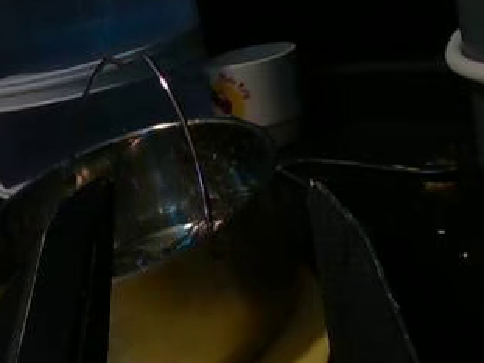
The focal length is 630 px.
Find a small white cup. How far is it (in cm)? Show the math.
Position in the image: (256, 81)
Edge pixels: (213, 100), (297, 91)
Size in the image = √((297 − 213)² + (100 − 91)²) = 84 px
Actual size ≈ 7.2 cm
Distance = focal length × actual size ÷ size in the image = 630 × 7.2 ÷ 84 = 54.0 cm
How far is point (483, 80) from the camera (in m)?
0.348
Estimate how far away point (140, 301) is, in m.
0.241
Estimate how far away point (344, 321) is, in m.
0.090
